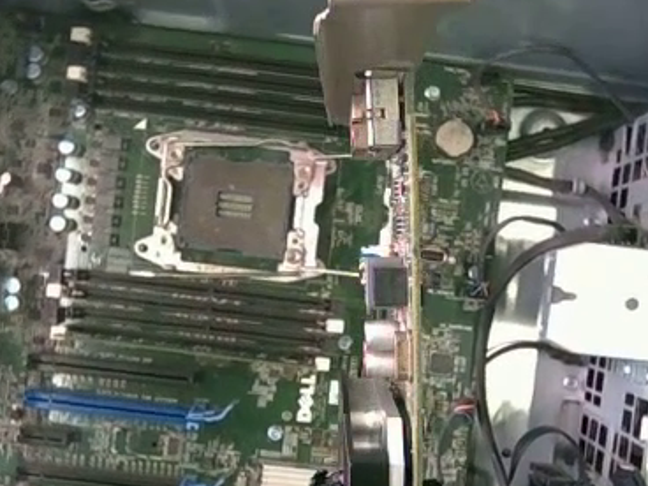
What's the straight distance from the gpu at column 456, row 268 over to the green motherboard at column 16, row 268? A rough figure will do. Write numbers in words.
=> twenty-four centimetres
How much distance separates the camera from the green motherboard at column 16, row 268? A rough figure will do. Write numbers in words.
=> thirty-eight centimetres
How far apart, point to point, are the spot at pixel column 629, row 428 and the spot at pixel column 178, row 182? A rough figure will do. Write numbers in words.
=> twenty-six centimetres
what depth is the gpu at column 456, row 268 at
A rough figure will do. Write numbers in words.
=> thirty-eight centimetres
Has the spot at pixel column 467, row 157 got more than 60 centimetres of space between it and the camera?
=> no
What's the z-distance of the spot at pixel column 176, row 145 from the camera? A rough figure will do. Write numbers in words.
=> thirty-eight centimetres
Please identify which of the spot at pixel column 9, row 243 and the spot at pixel column 629, row 428 is nearest the camera.
=> the spot at pixel column 629, row 428
